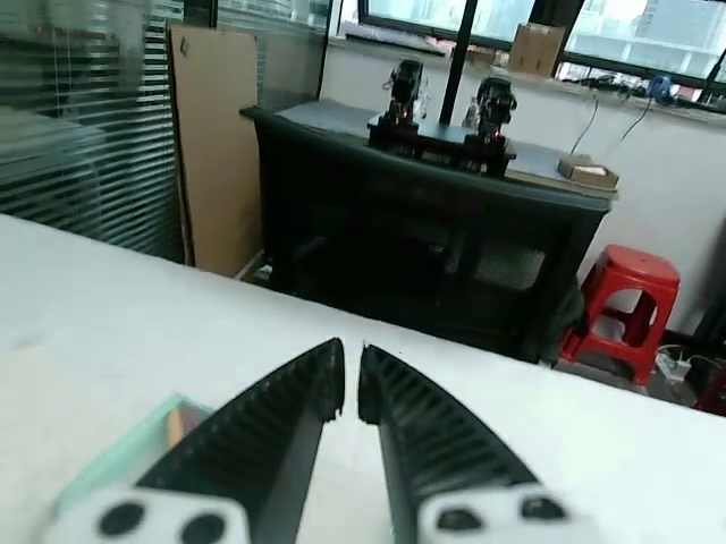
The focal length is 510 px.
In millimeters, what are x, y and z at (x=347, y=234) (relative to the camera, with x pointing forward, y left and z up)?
(704, 37, 53)

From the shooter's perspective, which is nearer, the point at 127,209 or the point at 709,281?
the point at 127,209

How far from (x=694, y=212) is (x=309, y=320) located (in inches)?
76.36

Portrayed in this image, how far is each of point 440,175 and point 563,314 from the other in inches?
11.82

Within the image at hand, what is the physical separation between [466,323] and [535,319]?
0.096 metres

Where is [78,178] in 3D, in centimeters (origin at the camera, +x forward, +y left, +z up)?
(100.6, 57.9, 18.4)

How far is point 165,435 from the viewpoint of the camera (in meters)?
0.390

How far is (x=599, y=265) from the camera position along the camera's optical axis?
1930 mm

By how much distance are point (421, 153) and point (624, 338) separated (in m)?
1.232

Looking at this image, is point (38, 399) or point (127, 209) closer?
point (38, 399)

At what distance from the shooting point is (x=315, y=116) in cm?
174.4

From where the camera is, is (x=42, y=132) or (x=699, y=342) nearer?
(x=42, y=132)

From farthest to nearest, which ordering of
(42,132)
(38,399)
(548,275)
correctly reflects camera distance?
(42,132) → (548,275) → (38,399)

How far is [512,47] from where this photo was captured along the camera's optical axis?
6.076 feet

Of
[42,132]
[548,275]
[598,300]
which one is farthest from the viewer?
[598,300]

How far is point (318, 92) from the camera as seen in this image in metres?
2.143

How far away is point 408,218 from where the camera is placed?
2.112ft

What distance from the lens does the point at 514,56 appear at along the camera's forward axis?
1.855m

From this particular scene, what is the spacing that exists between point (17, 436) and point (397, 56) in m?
2.016

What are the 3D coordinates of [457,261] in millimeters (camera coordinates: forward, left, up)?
(671, -109, 15)

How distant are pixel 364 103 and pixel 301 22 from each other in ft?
1.625

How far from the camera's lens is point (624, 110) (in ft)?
6.192

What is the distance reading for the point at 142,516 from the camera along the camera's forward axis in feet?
0.239
